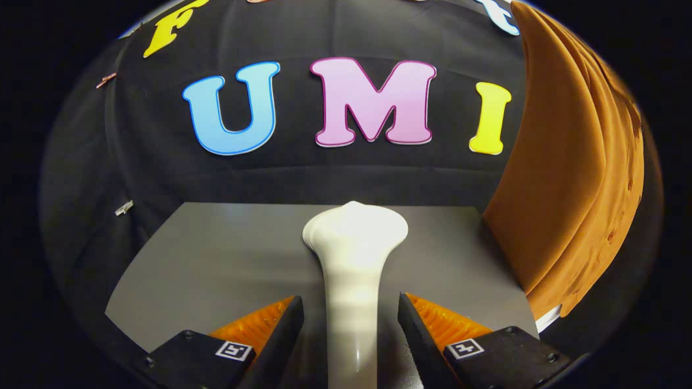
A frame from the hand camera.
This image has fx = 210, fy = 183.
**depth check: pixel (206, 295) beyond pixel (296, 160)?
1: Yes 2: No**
2: No

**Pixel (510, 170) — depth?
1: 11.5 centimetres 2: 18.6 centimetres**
2: 18.6 centimetres

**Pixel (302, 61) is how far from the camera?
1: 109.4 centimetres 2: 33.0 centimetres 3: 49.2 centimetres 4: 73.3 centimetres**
3: 49.2 centimetres

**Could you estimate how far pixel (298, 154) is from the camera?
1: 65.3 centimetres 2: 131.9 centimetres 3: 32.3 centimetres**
1: 65.3 centimetres

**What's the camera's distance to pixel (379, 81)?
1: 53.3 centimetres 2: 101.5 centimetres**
1: 53.3 centimetres

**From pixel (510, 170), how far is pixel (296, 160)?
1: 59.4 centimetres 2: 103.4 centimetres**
1: 59.4 centimetres

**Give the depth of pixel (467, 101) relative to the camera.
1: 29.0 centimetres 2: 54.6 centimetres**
2: 54.6 centimetres

